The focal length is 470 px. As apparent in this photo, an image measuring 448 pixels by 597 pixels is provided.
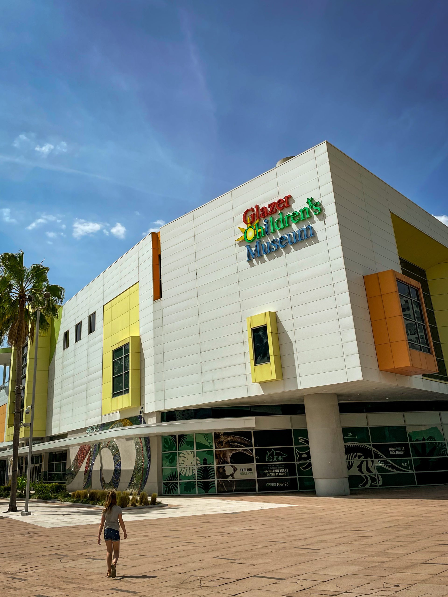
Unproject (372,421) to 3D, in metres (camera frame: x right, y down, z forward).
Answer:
(9.84, 8.11, 31.23)

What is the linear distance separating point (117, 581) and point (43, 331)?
31050 millimetres

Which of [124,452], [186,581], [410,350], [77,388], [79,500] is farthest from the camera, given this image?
[77,388]

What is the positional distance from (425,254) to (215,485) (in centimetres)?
2352

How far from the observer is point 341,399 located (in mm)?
30047

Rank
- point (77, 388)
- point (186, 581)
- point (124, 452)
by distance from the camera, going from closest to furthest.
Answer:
1. point (186, 581)
2. point (124, 452)
3. point (77, 388)

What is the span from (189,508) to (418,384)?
601 inches

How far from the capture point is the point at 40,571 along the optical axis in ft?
32.8

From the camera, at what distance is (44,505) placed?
29.3 metres

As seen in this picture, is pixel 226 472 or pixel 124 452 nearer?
pixel 226 472

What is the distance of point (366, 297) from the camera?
25.8 m

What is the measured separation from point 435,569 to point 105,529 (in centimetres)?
607

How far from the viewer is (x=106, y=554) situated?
37.4 feet

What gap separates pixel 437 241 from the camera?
35.9m

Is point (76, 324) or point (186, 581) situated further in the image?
point (76, 324)

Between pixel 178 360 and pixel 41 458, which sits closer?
pixel 178 360

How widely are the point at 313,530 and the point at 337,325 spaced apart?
40.9 feet

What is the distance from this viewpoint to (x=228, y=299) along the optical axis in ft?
98.3

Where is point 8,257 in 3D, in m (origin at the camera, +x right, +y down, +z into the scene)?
(-13.91, -2.66, 30.53)

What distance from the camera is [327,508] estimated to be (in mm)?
19734

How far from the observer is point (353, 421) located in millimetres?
30781

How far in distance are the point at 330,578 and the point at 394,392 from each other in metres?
22.5

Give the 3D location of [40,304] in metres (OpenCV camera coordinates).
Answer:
(-12.78, 0.43, 33.03)
